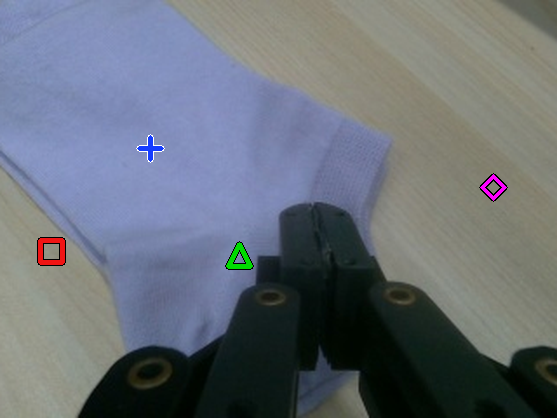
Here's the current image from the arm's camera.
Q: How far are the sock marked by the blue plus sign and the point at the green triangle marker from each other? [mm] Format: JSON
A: {"result_mm": 45}
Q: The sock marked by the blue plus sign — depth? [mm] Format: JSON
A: {"result_mm": 116}
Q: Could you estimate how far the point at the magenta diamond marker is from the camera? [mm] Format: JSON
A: {"result_mm": 127}
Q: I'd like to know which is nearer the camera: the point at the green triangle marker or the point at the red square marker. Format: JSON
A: {"result": "point at the green triangle marker"}
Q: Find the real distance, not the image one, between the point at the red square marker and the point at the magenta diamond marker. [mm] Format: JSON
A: {"result_mm": 147}
